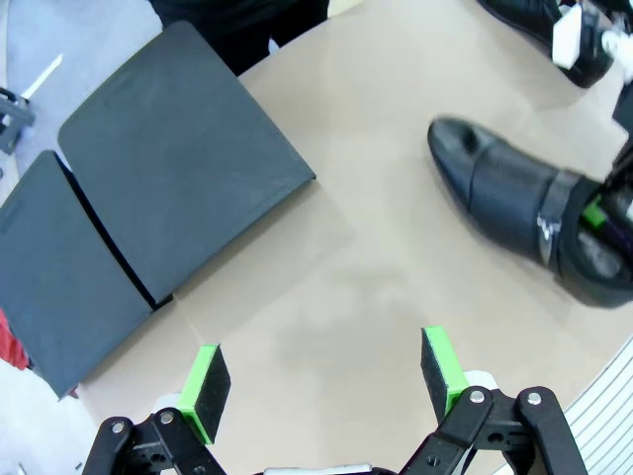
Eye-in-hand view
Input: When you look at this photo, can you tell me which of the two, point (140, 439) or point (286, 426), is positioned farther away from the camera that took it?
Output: point (286, 426)
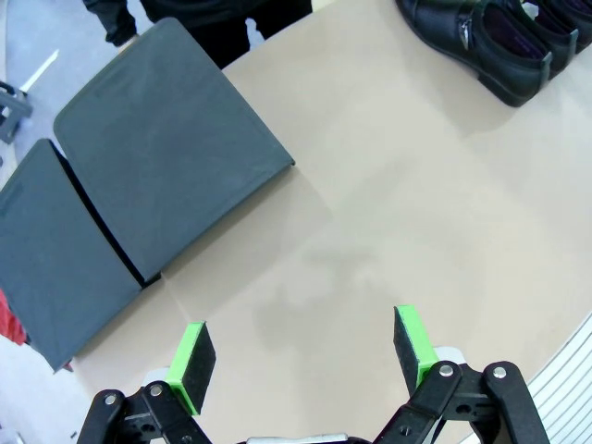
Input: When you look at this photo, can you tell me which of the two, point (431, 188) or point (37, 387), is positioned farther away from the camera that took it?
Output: point (37, 387)
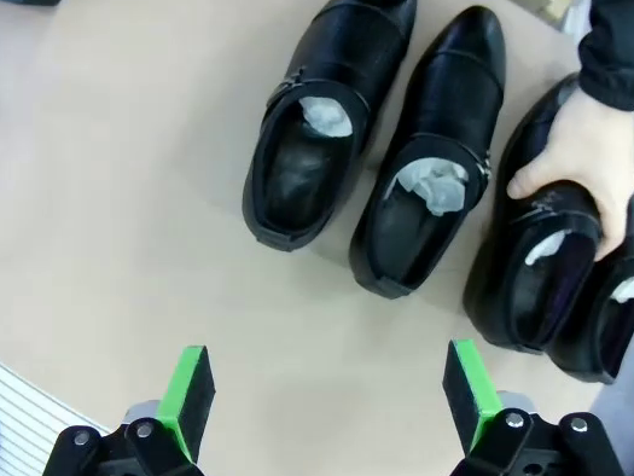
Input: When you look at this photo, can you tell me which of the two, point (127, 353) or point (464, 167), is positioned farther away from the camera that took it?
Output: point (127, 353)
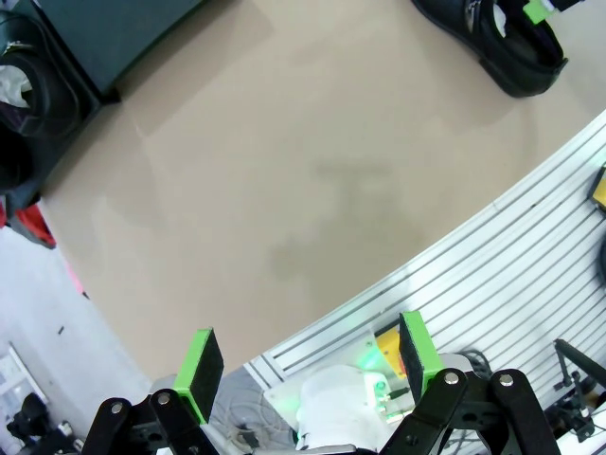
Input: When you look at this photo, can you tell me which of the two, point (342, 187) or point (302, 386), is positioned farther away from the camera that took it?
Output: point (302, 386)
